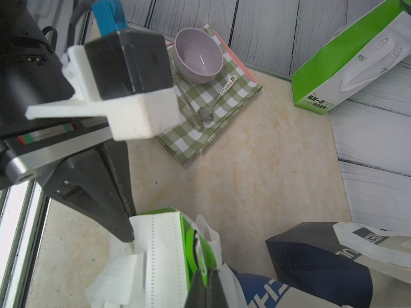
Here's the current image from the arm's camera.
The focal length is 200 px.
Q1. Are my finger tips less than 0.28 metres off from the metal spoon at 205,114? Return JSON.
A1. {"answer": false}

